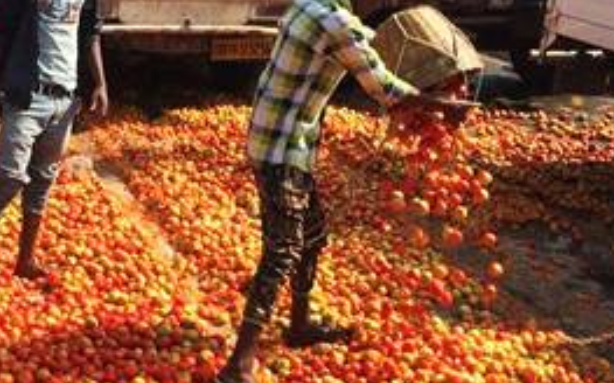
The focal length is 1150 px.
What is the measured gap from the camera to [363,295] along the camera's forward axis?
7.38 m

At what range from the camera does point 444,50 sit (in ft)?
18.9

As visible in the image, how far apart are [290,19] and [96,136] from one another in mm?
5393

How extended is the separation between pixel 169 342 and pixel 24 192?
1.25 m

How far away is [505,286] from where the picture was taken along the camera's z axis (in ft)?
26.4

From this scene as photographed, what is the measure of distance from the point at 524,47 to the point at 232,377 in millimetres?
8159

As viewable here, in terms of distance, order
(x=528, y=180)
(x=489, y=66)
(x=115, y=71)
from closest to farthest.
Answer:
(x=528, y=180) < (x=115, y=71) < (x=489, y=66)

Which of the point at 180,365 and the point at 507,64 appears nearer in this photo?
the point at 180,365

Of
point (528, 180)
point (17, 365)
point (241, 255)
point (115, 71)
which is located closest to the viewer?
point (17, 365)

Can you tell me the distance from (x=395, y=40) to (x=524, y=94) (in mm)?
7849

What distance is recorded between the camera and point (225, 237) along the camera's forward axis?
814 cm

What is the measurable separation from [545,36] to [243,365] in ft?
19.3

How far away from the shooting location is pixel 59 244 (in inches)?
300

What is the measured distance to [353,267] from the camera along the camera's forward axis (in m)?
7.83

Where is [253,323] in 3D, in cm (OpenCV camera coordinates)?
(-27, 65, 570)

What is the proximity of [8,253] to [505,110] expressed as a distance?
6.74 m

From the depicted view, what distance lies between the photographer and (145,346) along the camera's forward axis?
6251 mm

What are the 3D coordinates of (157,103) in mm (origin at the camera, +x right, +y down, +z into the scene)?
(-1513, -892, 11586)

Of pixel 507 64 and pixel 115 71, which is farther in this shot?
pixel 507 64

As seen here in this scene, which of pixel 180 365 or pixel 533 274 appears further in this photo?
pixel 533 274

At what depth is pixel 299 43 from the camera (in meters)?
5.49

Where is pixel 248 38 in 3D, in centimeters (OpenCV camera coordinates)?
(-56, -146, 1098)

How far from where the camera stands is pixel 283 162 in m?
5.63
